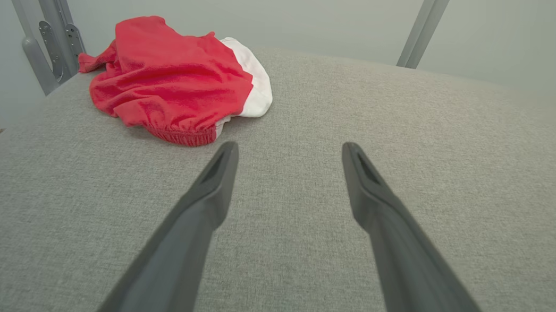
nearest to cam (point 85,77|the panelled garment located at 169,76):
the panelled garment located at 169,76
point 554,236 distance to camera:
0.214 meters
the panelled garment located at 169,76 ↔ point 84,21 distance:
0.678 meters
camera range gap point 512,148 over point 132,182:
0.083 meters
point 84,21 observed depth:
0.685 meters
depth of point 538,165:
0.273 meters
